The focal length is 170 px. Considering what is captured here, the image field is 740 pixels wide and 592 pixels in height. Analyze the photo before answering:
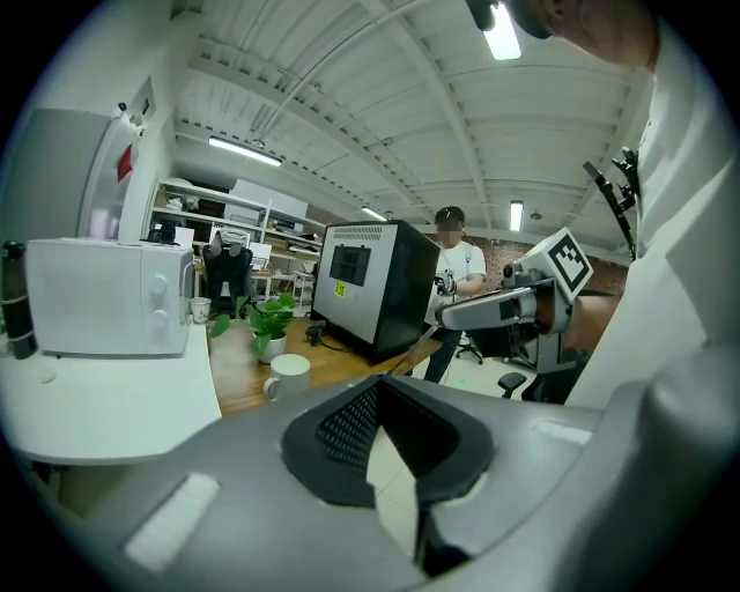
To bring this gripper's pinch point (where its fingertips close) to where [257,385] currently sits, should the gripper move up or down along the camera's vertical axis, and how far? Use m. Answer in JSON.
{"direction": "down", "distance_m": 0.166}

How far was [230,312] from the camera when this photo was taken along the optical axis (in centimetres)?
159.2

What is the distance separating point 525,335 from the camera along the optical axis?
17.1 centimetres

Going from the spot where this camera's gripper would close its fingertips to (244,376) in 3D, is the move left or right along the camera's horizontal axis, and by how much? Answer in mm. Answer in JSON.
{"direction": "left", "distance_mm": 335}

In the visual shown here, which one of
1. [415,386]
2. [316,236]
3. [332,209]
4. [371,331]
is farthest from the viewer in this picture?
[332,209]

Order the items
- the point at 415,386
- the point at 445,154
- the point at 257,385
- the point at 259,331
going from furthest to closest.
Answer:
the point at 445,154 > the point at 259,331 > the point at 257,385 > the point at 415,386

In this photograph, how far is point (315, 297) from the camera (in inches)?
31.30

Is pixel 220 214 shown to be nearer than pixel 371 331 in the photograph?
No

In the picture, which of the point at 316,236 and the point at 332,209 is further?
the point at 332,209

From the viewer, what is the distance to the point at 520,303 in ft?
0.513

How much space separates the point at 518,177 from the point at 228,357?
3.651 m

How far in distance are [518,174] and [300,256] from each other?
408.3cm

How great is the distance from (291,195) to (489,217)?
455.6 cm

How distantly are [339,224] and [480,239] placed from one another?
170.15 inches

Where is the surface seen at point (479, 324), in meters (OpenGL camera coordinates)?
(0.114, -0.032, -0.171)

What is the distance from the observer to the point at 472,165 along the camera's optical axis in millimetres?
1869

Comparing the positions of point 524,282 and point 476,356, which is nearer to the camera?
point 524,282

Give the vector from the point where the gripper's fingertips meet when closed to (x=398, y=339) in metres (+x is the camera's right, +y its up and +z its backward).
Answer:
(0.086, -0.117, -0.542)

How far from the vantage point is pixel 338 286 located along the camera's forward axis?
2.250ft

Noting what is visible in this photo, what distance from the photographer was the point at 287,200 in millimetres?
3704

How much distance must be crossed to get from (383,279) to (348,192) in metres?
4.234

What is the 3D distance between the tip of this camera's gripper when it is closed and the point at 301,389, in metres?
0.302

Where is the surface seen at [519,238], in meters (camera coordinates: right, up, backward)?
(3.368, 1.297, -3.244)

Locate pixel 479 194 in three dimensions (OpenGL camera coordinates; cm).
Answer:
(182.4, 173.4, -251.4)

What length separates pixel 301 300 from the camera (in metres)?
3.346

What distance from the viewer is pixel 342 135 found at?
6.413ft

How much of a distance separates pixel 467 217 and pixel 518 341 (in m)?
4.509
